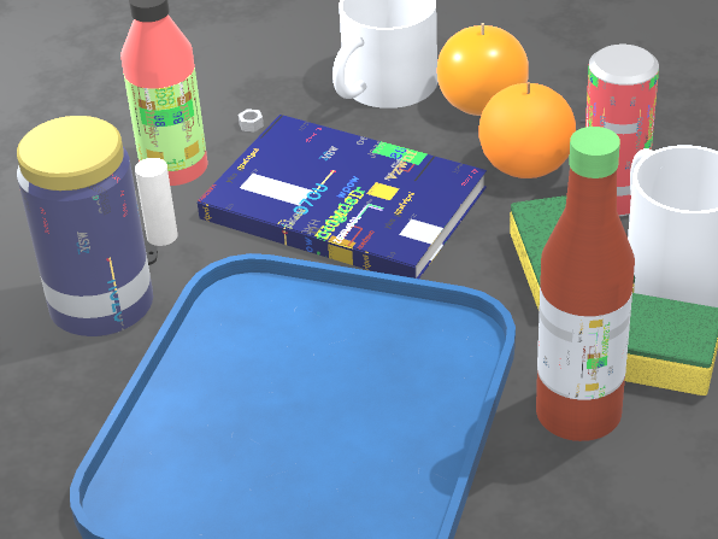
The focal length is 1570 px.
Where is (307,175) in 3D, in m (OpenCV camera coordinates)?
(-0.042, -0.077, 1.287)

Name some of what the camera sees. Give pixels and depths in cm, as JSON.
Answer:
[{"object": "bottle", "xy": [163, 88], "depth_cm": 125.2}, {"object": "sponge", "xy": [672, 344], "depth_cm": 109.1}, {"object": "mug", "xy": [683, 238], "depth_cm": 111.0}, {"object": "tray", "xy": [299, 421], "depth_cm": 109.5}]

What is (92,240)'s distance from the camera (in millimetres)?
1112

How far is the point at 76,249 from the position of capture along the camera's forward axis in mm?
1114

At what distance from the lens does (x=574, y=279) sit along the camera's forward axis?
98.3 cm

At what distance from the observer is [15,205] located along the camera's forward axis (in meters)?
1.304

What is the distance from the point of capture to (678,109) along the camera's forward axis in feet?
4.478

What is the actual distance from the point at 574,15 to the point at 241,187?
407 millimetres

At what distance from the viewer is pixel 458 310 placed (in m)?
1.175

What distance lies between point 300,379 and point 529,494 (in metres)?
0.192

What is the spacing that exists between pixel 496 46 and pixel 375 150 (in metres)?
0.137

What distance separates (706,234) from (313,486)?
0.330 m

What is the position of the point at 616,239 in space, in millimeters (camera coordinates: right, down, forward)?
(161, -19, 977)

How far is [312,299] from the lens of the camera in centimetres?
119.2

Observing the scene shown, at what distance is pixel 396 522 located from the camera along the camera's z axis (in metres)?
1.021
